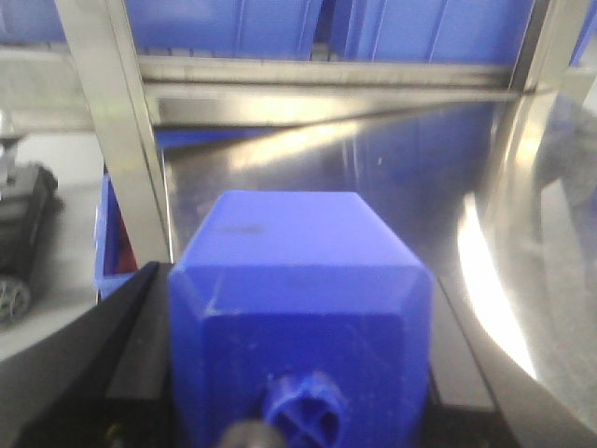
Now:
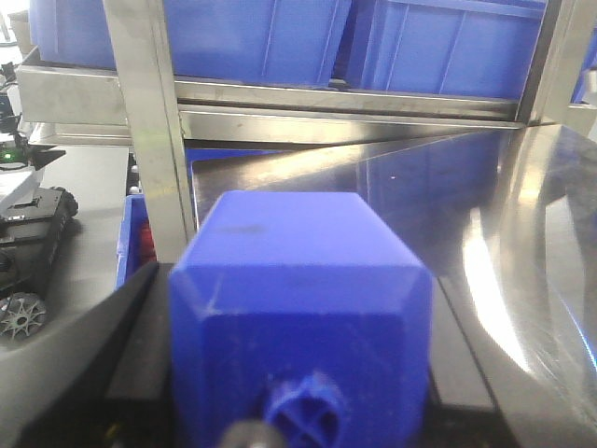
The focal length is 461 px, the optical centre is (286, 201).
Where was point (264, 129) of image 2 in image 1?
[240, 108]
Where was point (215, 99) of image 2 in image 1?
[184, 76]
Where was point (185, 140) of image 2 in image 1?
[154, 123]
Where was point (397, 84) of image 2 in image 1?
[384, 52]
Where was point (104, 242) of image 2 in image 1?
[87, 219]
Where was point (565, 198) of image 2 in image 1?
[561, 180]
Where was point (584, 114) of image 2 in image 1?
[581, 80]
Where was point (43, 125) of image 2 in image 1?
out of view
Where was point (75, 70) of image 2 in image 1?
[25, 50]
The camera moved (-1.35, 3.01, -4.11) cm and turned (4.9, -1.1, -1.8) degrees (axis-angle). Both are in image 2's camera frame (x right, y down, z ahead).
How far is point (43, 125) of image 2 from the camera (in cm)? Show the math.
In image 1: out of view, so can't triangulate
Estimated depth: about 60.4 cm
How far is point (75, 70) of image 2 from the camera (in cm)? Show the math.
In image 1: (25, 50)
Lens distortion: small
With the camera's turn undone = (25, 50) rotated by (-4.9, 1.1, 1.8) degrees = (47, 86)
Disparity in x = 47 - 75 = -28 px
Pixels from centre = 47 - 286 = -239 px
Depth = (focal length * move right - pixels from centre * move ahead) / disparity = (461 * (-1.35) - (-239) * (-4.11)) / (-28) = (-622.35 - 982.29) / (-28) = -1604.64 / (-28) = 57.3 cm
